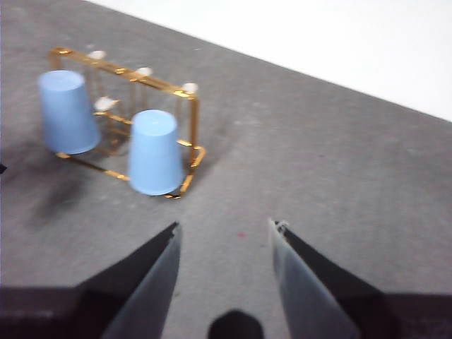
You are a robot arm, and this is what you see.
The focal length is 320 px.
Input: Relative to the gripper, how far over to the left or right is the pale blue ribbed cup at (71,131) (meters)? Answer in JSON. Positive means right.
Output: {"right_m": -0.233}
